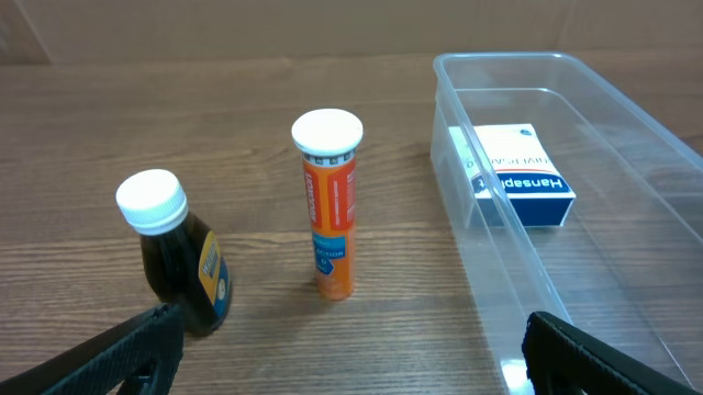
How much is the width of the dark bottle in centimetres? Answer: around 4.3 cm
Which one's nearer, the container near column 599, row 270 or the dark bottle? Answer: the dark bottle
